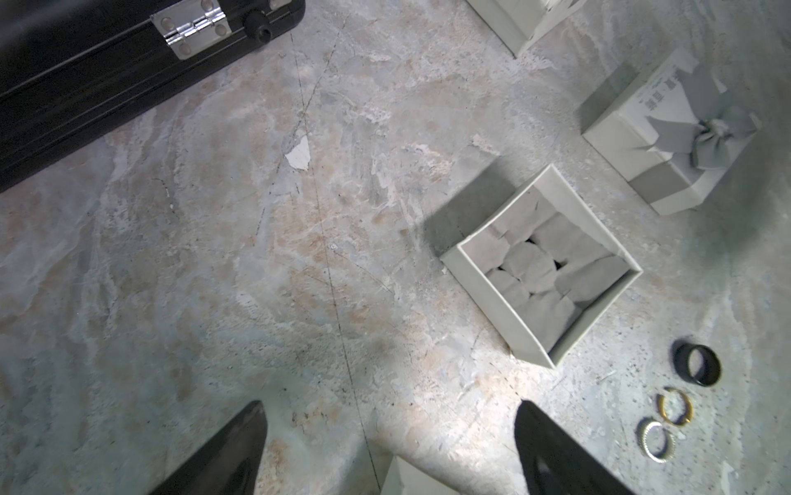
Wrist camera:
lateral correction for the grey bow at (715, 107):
Right
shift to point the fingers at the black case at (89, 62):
14.4cm left / 10.4cm up
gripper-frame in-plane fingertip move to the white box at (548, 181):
8.9cm right / 5.1cm up
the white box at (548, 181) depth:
15.7cm
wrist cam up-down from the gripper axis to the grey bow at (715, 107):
8.6cm up
